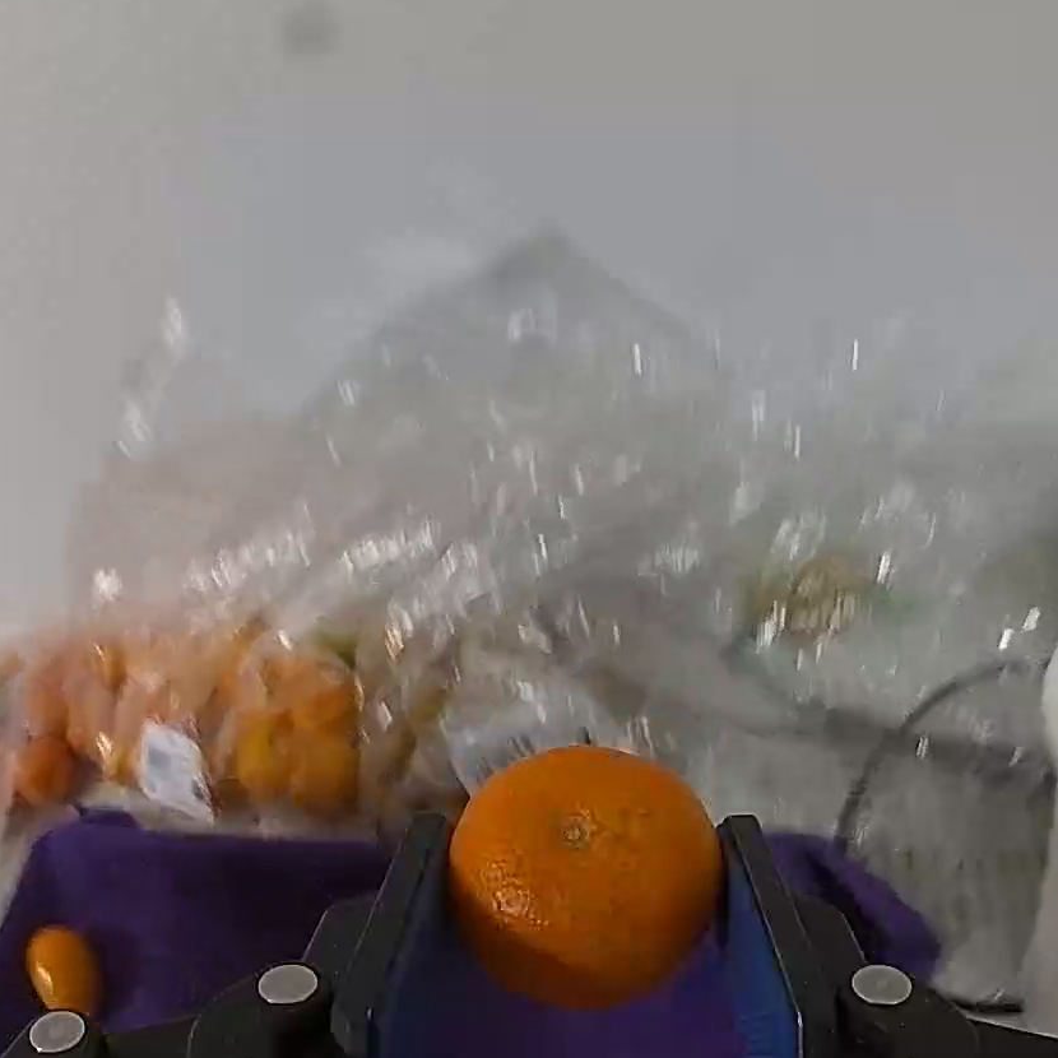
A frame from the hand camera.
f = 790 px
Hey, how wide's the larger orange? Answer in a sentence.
For the larger orange, the width is 3.7 cm.
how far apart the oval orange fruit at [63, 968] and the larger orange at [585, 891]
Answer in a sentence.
As the crow flies, the oval orange fruit to the larger orange is 27.5 cm.
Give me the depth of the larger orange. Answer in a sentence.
From where the picture was taken, the larger orange is about 9.7 cm away.
